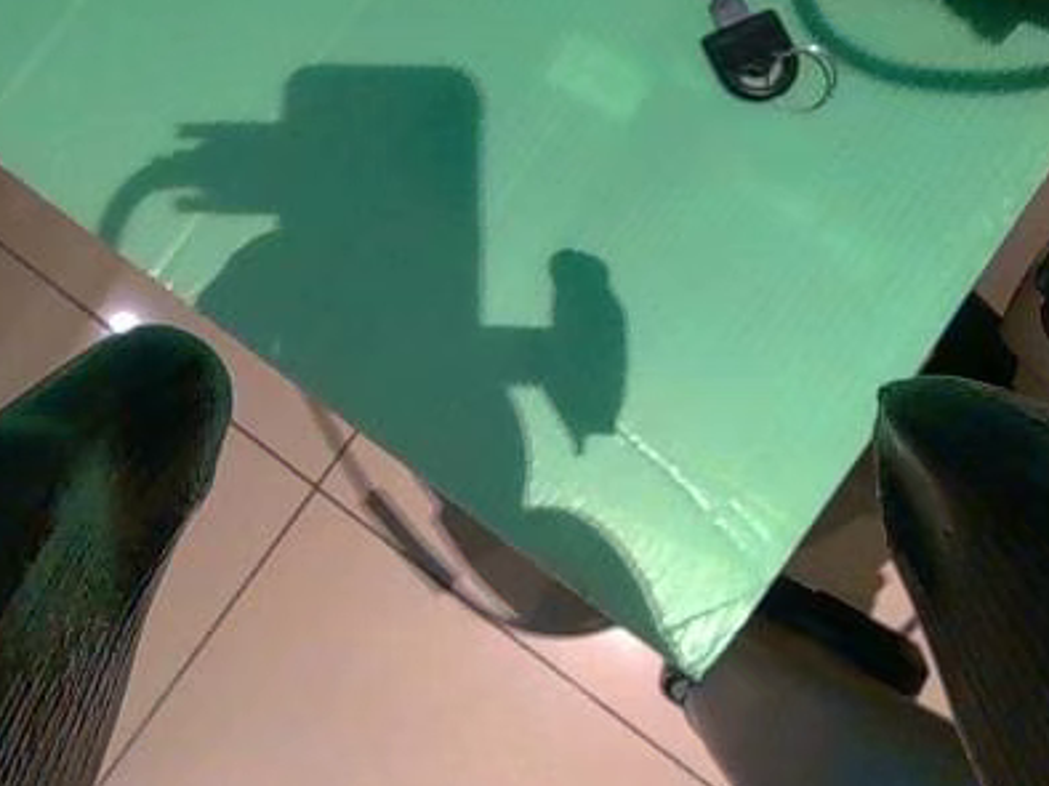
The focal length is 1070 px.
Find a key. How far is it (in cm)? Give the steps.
Location: (752, 51)
Edges: (703, 46), (762, 11)
Size in the image = √((762 − 703)² + (46 − 11)²) = 69 px
Real size ≈ 1.7 cm
Depth = focal length × real size / size in the image = 1070 × 1.7 / 69 = 26.4 cm
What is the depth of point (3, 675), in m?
0.064
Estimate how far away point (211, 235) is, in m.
0.261
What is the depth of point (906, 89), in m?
0.254
